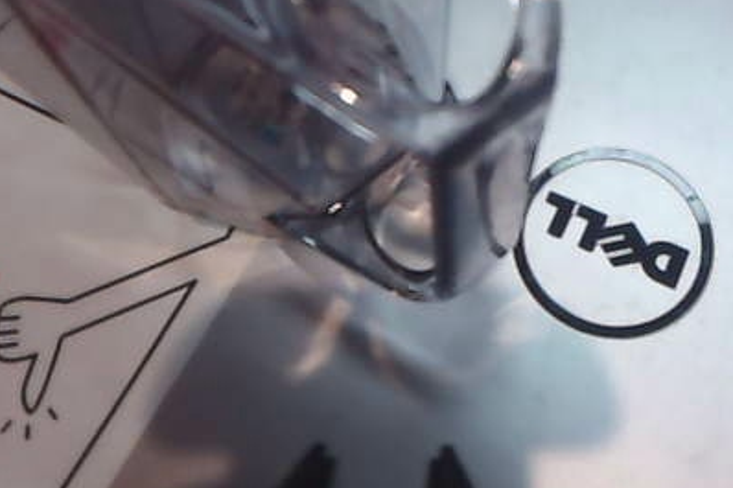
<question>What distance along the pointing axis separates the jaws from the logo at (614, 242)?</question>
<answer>7.4 centimetres</answer>
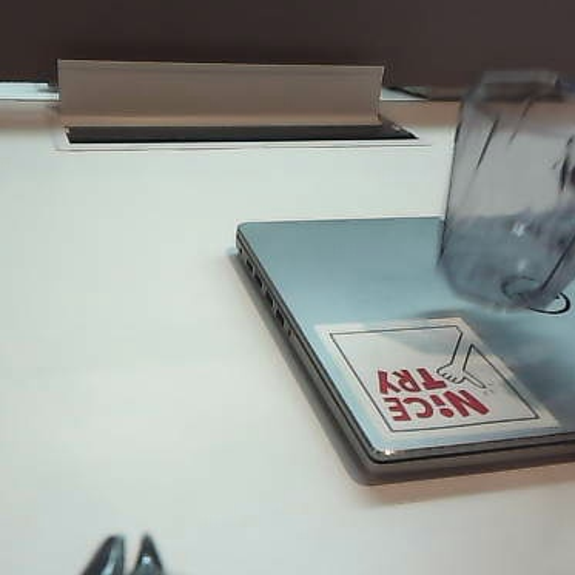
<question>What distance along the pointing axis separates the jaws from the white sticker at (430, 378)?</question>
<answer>22.6 centimetres</answer>
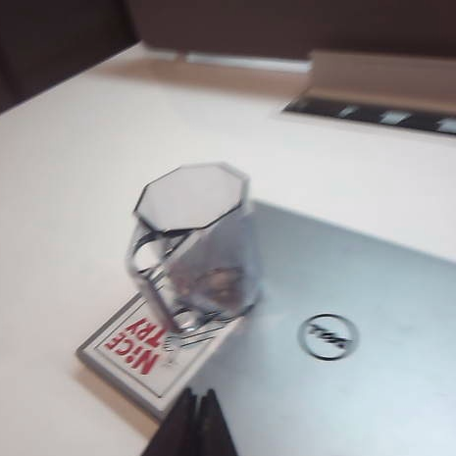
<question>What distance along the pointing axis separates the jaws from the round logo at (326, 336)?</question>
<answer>17.7 centimetres</answer>
